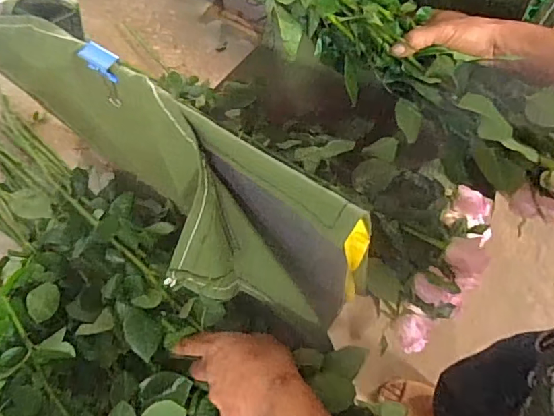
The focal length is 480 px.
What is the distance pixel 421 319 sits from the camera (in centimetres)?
63.8

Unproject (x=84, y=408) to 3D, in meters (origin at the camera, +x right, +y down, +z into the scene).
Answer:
(-0.220, 0.223, 0.548)

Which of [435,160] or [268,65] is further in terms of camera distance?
[268,65]

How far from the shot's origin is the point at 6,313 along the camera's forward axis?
0.57 metres

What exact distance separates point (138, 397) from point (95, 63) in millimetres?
387

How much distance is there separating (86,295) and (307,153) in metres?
0.36

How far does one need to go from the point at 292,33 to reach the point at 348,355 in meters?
0.36

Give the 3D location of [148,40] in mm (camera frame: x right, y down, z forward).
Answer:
(-253, -329, 883)

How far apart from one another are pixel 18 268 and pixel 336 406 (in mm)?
419

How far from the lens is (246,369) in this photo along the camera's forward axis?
1.536 ft

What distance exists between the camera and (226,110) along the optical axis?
72.2 centimetres

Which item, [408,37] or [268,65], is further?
[268,65]

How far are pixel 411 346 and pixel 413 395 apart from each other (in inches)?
29.42

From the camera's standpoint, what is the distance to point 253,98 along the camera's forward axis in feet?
2.41

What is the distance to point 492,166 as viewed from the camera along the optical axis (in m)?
0.52

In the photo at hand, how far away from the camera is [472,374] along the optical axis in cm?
103.4

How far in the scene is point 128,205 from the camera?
606 mm

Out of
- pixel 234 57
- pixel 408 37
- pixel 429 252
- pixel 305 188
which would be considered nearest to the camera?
pixel 305 188

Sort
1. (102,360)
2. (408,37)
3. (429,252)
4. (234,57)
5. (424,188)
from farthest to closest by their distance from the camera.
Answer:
(234,57) → (424,188) → (429,252) → (102,360) → (408,37)

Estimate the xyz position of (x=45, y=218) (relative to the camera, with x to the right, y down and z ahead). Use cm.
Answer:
(-32.5, 1.4, 64.2)

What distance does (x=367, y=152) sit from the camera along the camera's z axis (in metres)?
0.70

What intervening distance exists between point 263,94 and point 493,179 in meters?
0.36

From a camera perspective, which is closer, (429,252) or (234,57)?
(429,252)
